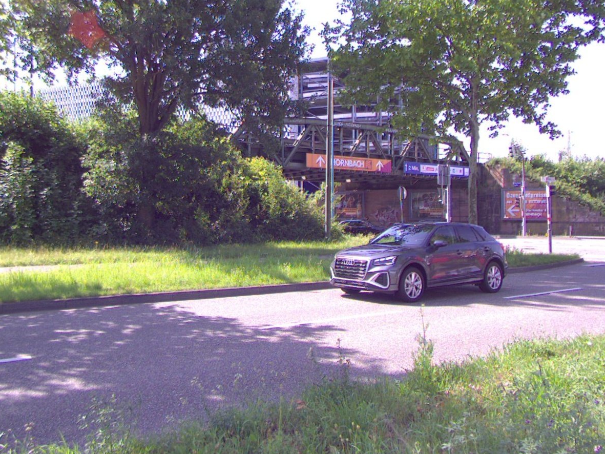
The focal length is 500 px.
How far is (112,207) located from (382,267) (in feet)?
50.8

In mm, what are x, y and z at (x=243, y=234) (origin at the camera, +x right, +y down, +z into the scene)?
(-2951, 342, 24579)

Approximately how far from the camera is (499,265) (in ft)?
39.1

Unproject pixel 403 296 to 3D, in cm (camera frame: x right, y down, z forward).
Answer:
(190, 128, 1021)

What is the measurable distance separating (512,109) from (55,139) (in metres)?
20.1

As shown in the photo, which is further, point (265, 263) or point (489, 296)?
point (265, 263)

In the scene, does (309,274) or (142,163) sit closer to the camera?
(309,274)

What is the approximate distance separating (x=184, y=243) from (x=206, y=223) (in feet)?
6.84

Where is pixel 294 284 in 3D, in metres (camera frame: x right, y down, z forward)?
(-0.21, 1.23, 11.45)

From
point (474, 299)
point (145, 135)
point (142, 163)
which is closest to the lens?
point (474, 299)

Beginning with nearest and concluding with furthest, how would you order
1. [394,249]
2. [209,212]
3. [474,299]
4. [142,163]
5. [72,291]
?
1. [72,291]
2. [474,299]
3. [394,249]
4. [142,163]
5. [209,212]

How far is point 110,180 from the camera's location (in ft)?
67.9

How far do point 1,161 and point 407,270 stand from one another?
19914mm

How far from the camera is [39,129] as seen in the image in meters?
21.9

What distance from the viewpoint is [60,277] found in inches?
371

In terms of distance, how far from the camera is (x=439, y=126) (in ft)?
74.5

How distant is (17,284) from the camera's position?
8.73 metres

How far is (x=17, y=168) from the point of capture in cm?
1958

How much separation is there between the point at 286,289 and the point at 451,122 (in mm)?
12789

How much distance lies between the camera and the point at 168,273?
10.6 m

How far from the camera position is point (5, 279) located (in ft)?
29.5

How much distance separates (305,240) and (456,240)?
14214 millimetres

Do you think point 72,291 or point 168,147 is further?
point 168,147
